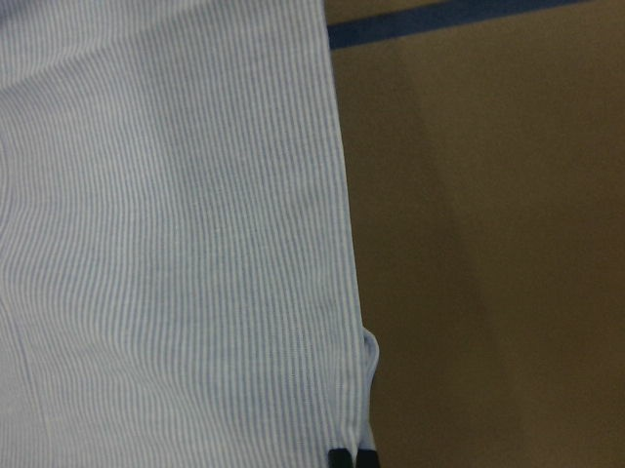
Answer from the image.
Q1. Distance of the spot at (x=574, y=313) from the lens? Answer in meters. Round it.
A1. 0.18 metres.

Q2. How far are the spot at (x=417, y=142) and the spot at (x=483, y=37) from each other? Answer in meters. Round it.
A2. 0.05 metres.

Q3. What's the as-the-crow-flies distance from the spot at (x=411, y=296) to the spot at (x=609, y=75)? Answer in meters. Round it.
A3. 0.11 metres.

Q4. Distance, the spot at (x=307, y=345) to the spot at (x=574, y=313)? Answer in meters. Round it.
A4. 0.11 metres.

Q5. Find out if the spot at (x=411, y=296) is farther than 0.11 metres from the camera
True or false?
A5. True.

